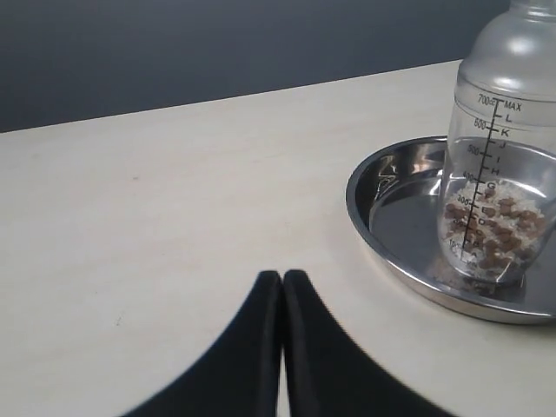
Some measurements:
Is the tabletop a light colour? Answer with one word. Yes
what depth is point 502,347 at
Measure in cm. Reply in plain English. About 29.4 centimetres.
How far into the scene is point 21,360, counting from the camera, in cm? Reply in plain English. Its depth is about 30.6 centimetres.
Which object has the greater depth, point 410,328 or point 256,140? Reply in plain English. The farther one is point 256,140.
Am I right that the steel dish seen at 394,187 is closer to the camera than the shaker bottle seen at 504,157, or not? Return a boolean. False
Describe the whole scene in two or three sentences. A pale tabletop fills most of the view, with a dark grey surface behind it. On the right, a clear bottle with printed volume markings stands in a round metal dish and holds some brown and whitish contents. The dark, pointed tips of a gripper reach in from the bottom edge.
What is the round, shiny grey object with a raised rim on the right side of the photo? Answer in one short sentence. It is a round metal dish or tray.
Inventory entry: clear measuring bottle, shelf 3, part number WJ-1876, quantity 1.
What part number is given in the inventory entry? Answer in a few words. WJ-1876
